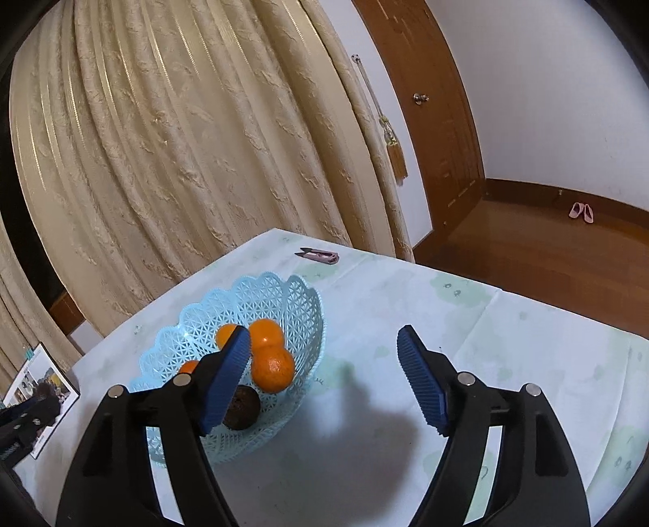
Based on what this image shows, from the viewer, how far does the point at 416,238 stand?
1.381 meters

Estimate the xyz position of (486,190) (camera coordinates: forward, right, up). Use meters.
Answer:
(1.900, 1.552, 0.709)

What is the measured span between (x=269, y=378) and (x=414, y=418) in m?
0.110

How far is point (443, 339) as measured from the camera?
0.577 ft

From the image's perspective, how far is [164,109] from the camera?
0.461 meters

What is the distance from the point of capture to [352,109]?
770mm

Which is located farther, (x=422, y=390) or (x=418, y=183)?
(x=418, y=183)

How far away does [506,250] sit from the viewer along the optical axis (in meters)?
1.284

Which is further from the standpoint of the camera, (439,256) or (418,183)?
(439,256)

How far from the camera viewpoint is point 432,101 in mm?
1250

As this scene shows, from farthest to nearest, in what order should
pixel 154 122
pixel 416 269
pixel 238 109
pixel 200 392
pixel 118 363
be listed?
pixel 238 109 → pixel 154 122 → pixel 118 363 → pixel 416 269 → pixel 200 392

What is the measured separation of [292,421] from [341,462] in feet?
0.176

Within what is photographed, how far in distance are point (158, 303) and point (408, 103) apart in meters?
1.472

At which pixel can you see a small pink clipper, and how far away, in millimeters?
(318, 255), 379 millimeters

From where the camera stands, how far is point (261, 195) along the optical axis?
78.0 centimetres

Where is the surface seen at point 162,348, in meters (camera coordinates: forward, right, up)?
(0.232, -0.182, -0.094)

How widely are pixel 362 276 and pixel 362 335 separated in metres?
0.091

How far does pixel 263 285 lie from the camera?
0.873 ft
